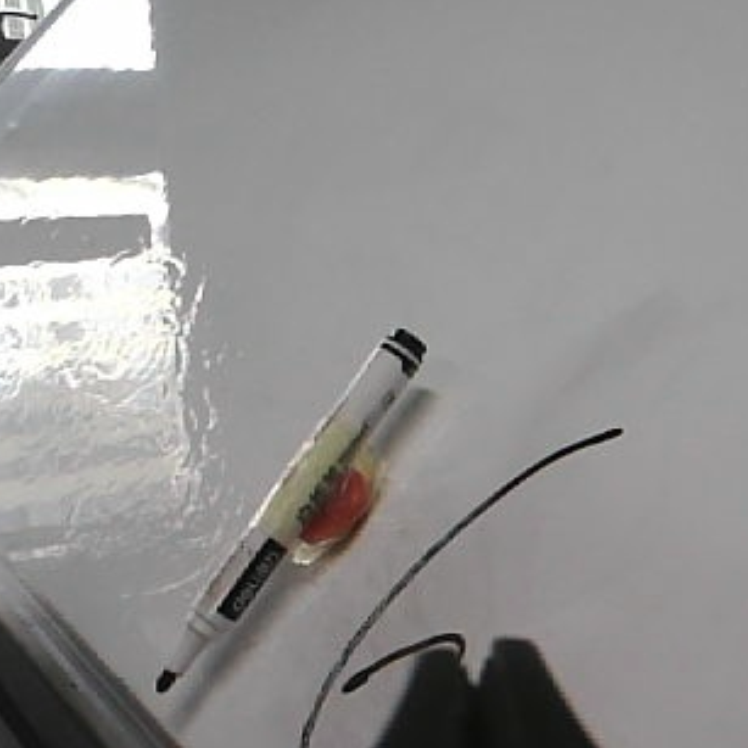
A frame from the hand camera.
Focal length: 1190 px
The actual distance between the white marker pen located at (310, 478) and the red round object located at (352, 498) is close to 1.6 centimetres.
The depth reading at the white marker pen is 38.3 centimetres.
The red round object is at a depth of 38.9 centimetres.
